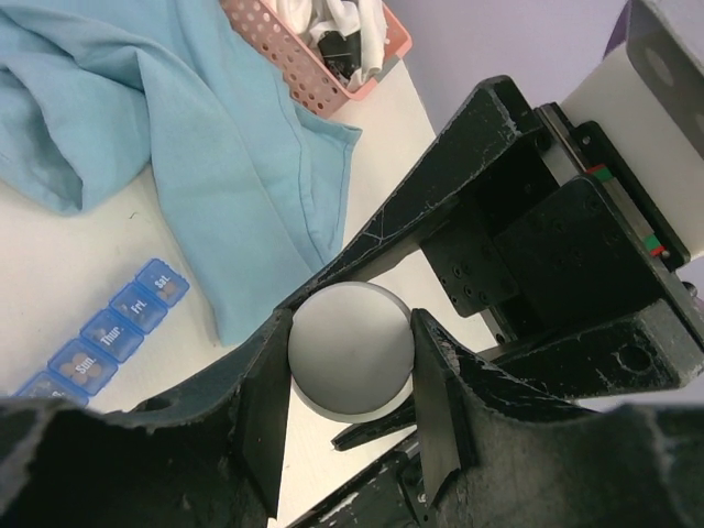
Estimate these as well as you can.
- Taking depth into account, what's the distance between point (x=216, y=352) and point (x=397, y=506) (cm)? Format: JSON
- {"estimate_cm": 24.9}
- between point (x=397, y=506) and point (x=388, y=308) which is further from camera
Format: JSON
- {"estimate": "point (x=397, y=506)"}
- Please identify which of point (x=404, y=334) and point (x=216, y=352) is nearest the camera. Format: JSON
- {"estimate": "point (x=404, y=334)"}
